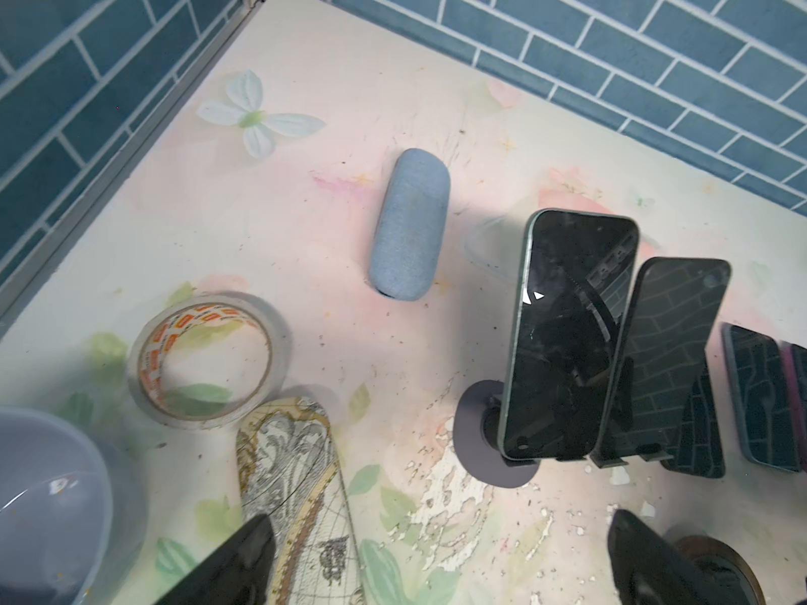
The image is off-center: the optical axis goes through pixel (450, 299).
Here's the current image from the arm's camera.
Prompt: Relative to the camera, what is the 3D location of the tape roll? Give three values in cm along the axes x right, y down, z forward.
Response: -17.0, -1.5, 25.7

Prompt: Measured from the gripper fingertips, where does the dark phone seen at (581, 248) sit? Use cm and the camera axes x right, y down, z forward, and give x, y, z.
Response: 8.2, -9.5, 10.0

